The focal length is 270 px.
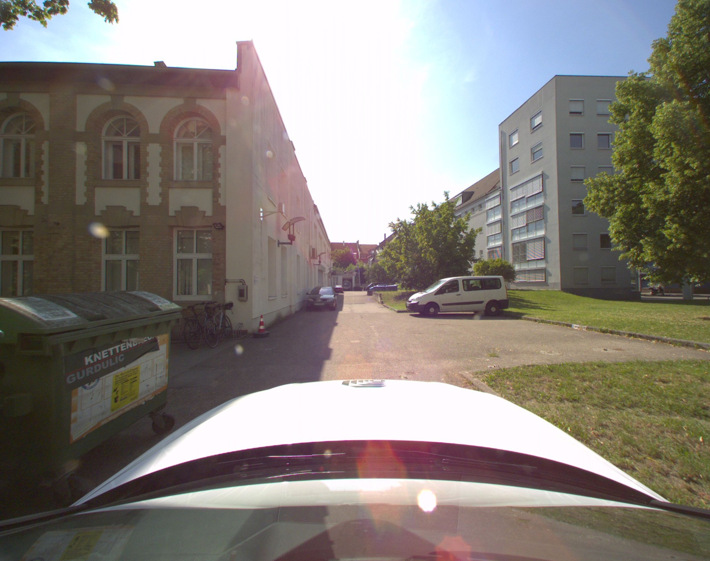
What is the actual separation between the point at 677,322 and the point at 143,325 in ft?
47.9

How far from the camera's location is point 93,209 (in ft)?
25.9

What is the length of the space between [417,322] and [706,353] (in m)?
7.01

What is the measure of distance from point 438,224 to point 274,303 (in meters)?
15.3

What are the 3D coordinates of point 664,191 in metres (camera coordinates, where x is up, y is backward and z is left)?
(3.21, -9.91, -11.36)

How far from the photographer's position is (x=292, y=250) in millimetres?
13508

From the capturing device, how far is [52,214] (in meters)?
7.74

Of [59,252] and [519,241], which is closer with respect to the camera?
[59,252]

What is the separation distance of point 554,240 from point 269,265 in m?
26.0

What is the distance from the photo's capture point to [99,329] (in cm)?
198

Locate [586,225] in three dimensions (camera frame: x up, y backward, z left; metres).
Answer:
(4.79, -24.13, -20.59)

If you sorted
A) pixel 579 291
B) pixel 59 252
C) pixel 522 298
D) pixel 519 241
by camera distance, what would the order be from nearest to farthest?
pixel 59 252 → pixel 522 298 → pixel 579 291 → pixel 519 241

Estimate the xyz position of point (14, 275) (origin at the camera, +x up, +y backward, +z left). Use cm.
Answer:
(11, -832, 1083)

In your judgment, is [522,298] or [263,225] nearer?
[263,225]

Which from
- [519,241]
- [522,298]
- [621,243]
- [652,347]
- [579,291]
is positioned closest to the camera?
[652,347]

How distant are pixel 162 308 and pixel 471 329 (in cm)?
825

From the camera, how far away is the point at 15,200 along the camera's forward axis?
25.8ft

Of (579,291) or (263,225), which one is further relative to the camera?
(579,291)

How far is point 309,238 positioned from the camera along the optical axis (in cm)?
2074

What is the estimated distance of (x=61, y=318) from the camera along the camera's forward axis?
5.84 ft

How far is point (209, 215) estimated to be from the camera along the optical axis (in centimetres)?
808

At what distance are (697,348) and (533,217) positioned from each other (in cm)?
2575

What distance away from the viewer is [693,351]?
5.42 meters
